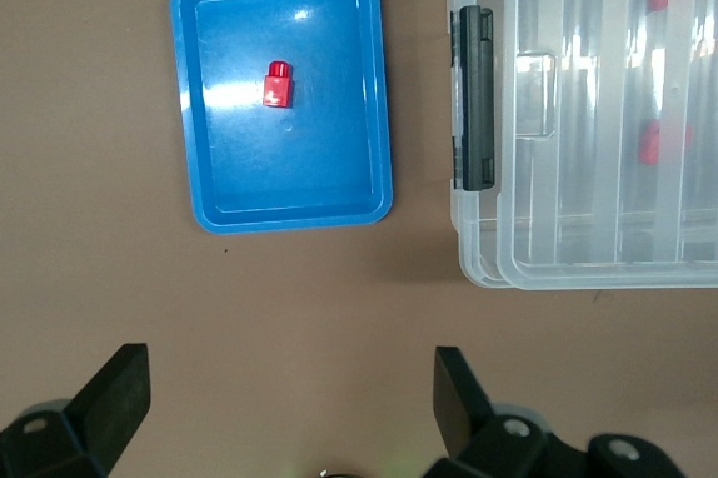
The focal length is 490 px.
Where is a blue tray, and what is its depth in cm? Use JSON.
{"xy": [343, 199], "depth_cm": 66.4}
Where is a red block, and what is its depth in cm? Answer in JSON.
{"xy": [278, 84], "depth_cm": 61.7}
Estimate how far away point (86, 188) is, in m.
0.674
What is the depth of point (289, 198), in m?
0.666
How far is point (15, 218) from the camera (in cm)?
68.3
